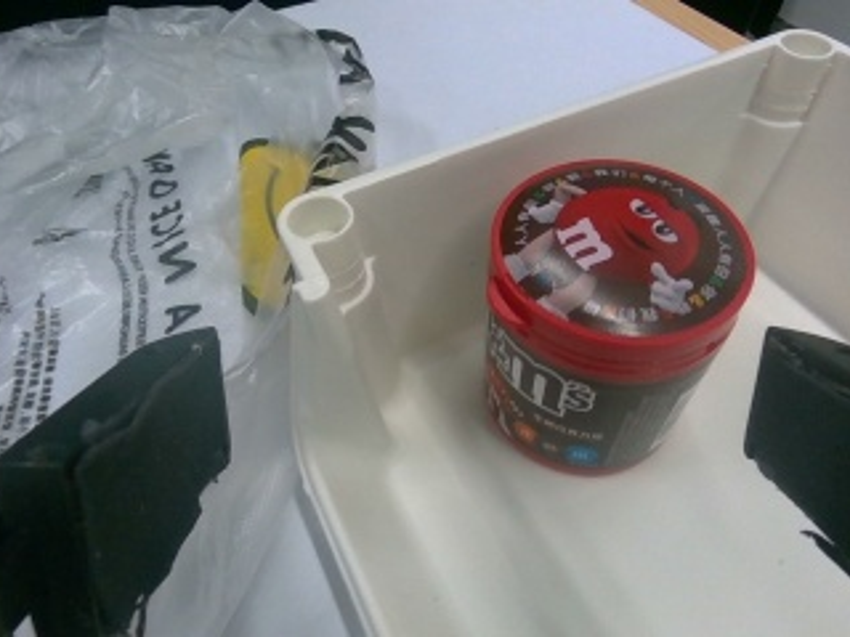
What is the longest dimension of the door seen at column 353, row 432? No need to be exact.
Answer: The camera can't see the door from here.
